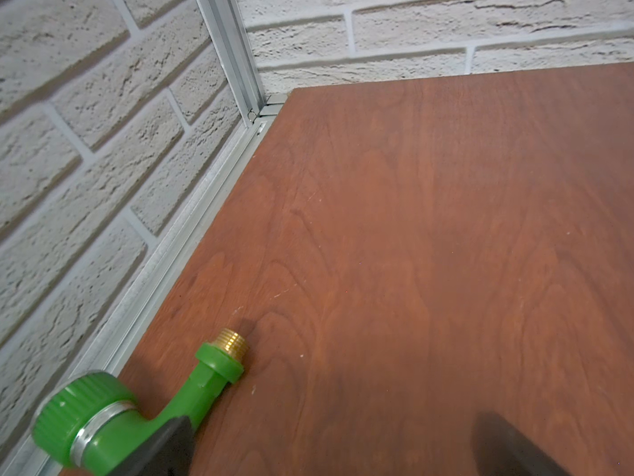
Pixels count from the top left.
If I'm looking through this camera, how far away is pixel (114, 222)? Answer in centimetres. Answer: Maybe 28.0 centimetres.
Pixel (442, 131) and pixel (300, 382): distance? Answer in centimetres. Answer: Best guess: 24.6 centimetres.
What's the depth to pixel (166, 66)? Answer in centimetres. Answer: The camera is 32.8 centimetres from pixel (166, 66).
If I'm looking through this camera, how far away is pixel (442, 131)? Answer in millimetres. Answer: Its depth is about 285 millimetres.
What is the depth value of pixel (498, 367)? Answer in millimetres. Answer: 146 millimetres or so.
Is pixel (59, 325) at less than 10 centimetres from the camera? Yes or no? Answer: No
